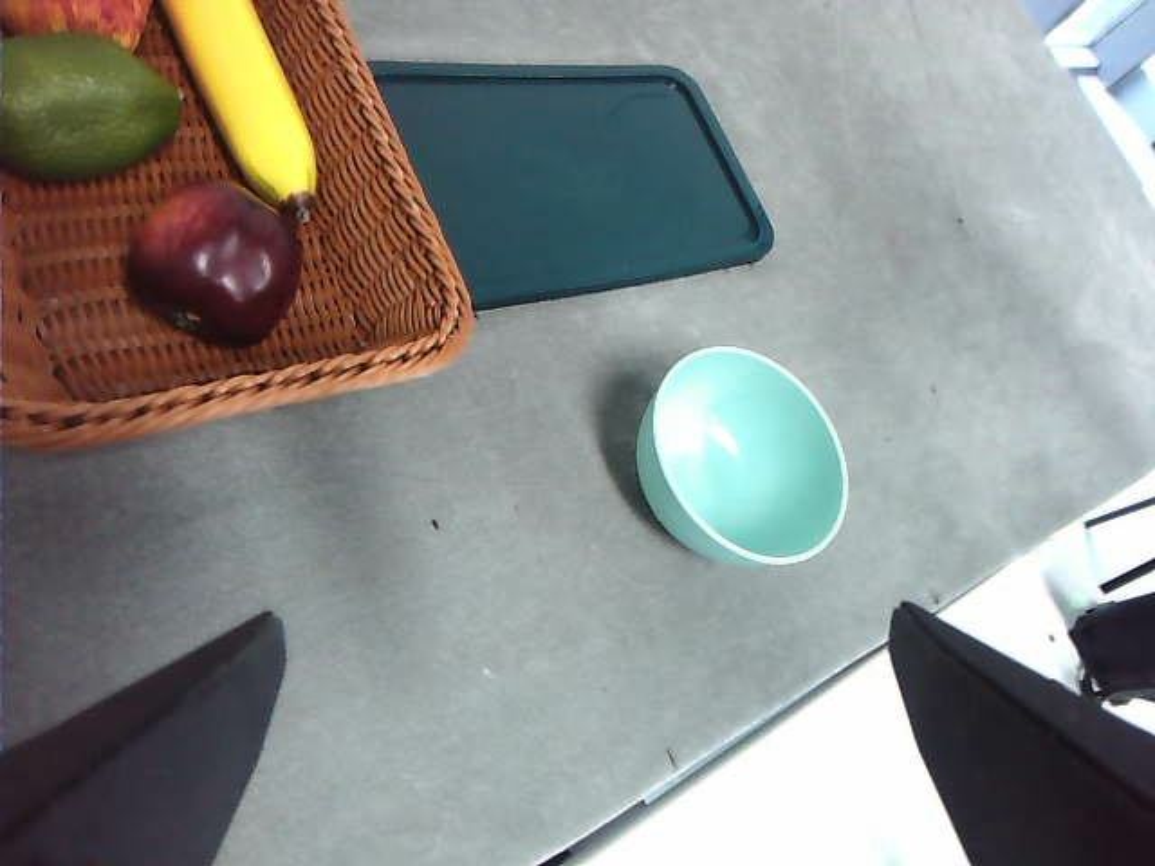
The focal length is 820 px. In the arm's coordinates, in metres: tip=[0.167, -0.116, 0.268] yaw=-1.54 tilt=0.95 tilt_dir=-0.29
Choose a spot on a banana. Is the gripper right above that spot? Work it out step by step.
Banana: pixel (242, 92)
Spot straight below the gripper: (341, 803)
Offset right in the picture ~ -0.097 m
Offset up in the picture ~ 0.289 m
Picture right, in the arm's axes = (cos(yaw), sin(yaw)) = (cos(-1.54), sin(-1.54)) = (0.031, -1.000)
Picture up, in the arm's axes = (-sin(yaw), cos(yaw)) = (1.000, 0.031)
Move = offset right * picture right + offset up * picture up = -0.097 * (0.031, -1.000) + 0.289 * (1.000, 0.031) = (0.286, 0.106) m
Goal = tip + move = (0.167, -0.116) + (0.286, 0.106) = (0.453, -0.010) m
Length of the move = sqrt(0.286**2 + 0.106**2) = 0.305 m
Lined up (within 0.02 m)? 0.305 >= 0.02, so no
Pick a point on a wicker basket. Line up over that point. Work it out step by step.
Wicker basket: pixel (388, 271)
Spot straight below the gripper: (341, 803)
Offset right in the picture ~ -0.019 m (measured in the arm's xy plane; from this camera angle, the point appears right of the landing spot)
Offset up in the picture ~ 0.225 m
Picture right, in the arm's axes = (cos(yaw), sin(yaw)) = (cos(-1.54), sin(-1.54)) = (0.031, -1.000)
Picture up, in the arm's axes = (-sin(yaw), cos(yaw)) = (1.000, 0.031)
Move = offset right * picture right + offset up * picture up = -0.019 * (0.031, -1.000) + 0.225 * (1.000, 0.031) = (0.224, 0.026) m
Goal = tip + move = (0.167, -0.116) + (0.224, 0.026) = (0.391, -0.090) m
Length of the move = sqrt(0.224**2 + 0.026**2) = 0.226 m
Lined up before moving (within 0.02 m)? 0.226 >= 0.02, so no
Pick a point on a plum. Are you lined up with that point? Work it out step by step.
Plum: pixel (217, 260)
Spot straight below the gripper: (341, 803)
Offset right in the picture ~ -0.085 m
Offset up in the picture ~ 0.184 m
Picture right, in the arm's axes = (cos(yaw), sin(yaw)) = (cos(-1.54), sin(-1.54)) = (0.031, -1.000)
Picture up, in the arm's axes = (-sin(yaw), cos(yaw)) = (1.000, 0.031)
Move = offset right * picture right + offset up * picture up = -0.085 * (0.031, -1.000) + 0.184 * (1.000, 0.031) = (0.181, 0.091) m
Goal = tip + move = (0.167, -0.116) + (0.181, 0.091) = (0.348, -0.025) m
Length of the move = sqrt(0.181**2 + 0.091**2) = 0.203 m
Lined up (within 0.02 m)? 0.203 >= 0.02, so no
